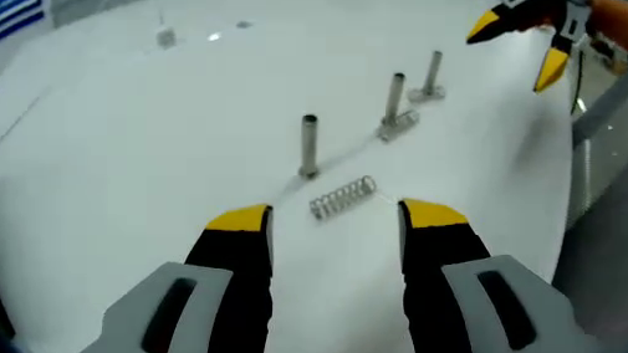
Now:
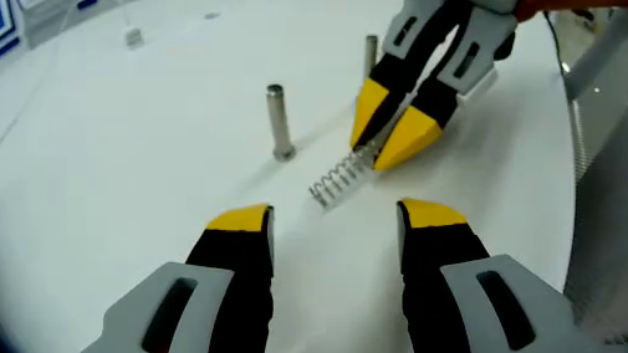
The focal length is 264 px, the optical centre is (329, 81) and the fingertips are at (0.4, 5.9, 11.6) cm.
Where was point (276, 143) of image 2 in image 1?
[303, 164]
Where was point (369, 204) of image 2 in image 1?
[379, 215]
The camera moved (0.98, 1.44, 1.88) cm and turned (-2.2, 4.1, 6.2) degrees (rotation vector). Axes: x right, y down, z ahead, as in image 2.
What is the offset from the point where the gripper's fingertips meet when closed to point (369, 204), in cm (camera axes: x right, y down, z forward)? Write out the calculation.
In image 1: (379, 215)
Lens distortion: too large to triangulate
Depth ≈ 15.0 cm
Right of the camera ≈ 2.5 cm
Down from the camera ≈ 7.6 cm
Offset = (right, down, depth) − fingertips = (2.5, 7.6, 15.0) − (0.4, 5.9, 11.6) = (2.1, 1.7, 3.4) cm
Is that point where the fingertips would close? no
